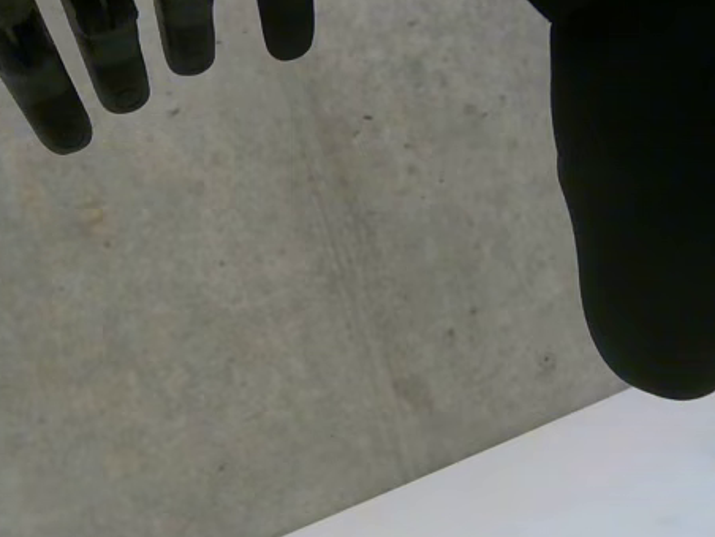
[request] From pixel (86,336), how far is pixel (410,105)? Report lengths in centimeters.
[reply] It comes to 45.0 cm.
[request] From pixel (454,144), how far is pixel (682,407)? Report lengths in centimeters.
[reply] It comes to 40.0 cm.
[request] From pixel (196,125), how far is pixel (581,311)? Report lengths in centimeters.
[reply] It comes to 52.4 cm.
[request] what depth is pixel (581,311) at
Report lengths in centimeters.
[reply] Somewhere near 81.3 cm.
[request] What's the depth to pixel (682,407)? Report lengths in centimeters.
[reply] 73.2 cm, roughly.
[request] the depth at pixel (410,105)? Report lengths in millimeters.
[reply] 743 mm from the camera.
